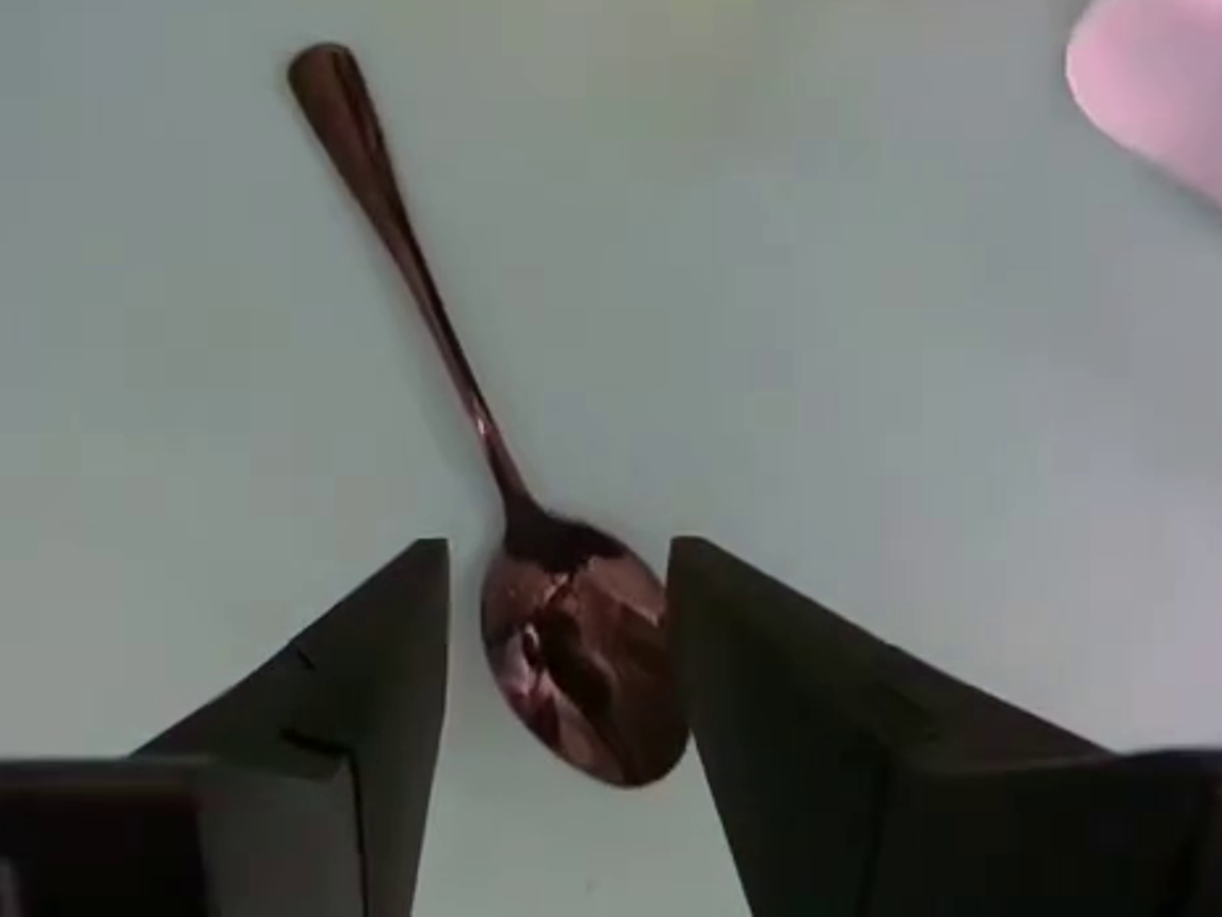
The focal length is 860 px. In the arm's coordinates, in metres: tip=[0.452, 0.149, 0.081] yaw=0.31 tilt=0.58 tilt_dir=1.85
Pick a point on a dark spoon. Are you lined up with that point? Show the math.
Dark spoon: pixel (574, 597)
Where the gripper would land: (537, 607)
Gap right in the picture ≈ 0.008 m
Gap up in the picture ≈ 0.002 m
Picture right, in the arm's axes = (cos(yaw), sin(yaw)) = (cos(0.31), sin(0.31)) = (0.952, 0.305)
Picture up, in the arm's axes = (-sin(yaw), cos(yaw)) = (-0.305, 0.952)
Move = gap right × picture right + gap up × picture up = 0.008 × (0.952, 0.305) + 0.002 × (-0.305, 0.952) = (0.007, 0.004) m
Goal = tip + move = (0.452, 0.149) + (0.007, 0.004) = (0.459, 0.153) m
Distance to move = √(0.007² + 0.004²) = 0.008 m
Lined up (within 0.02 m)? 0.008 < 0.02, so yes
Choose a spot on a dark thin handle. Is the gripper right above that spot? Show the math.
Dark thin handle: pixel (329, 88)
Where the gripper would land: (537, 607)
Gap right in the picture ≈ -0.048 m
Gap up in the picture ≈ 0.116 m
Picture right, in the arm's axes = (cos(yaw), sin(yaw)) = (cos(0.31), sin(0.31)) = (0.952, 0.305)
Picture up, in the arm's axes = (-sin(yaw), cos(yaw)) = (-0.305, 0.952)
Move = gap right × picture right + gap up × picture up = -0.048 × (0.952, 0.305) + 0.116 × (-0.305, 0.952) = (-0.081, 0.096) m
Goal = tip + move = (0.452, 0.149) + (-0.081, 0.096) = (0.371, 0.245) m
Distance to move = √((-0.081)² + 0.096²) = 0.126 m
Lined up (within 0.02 m)? 0.126 ≥ 0.02, so no
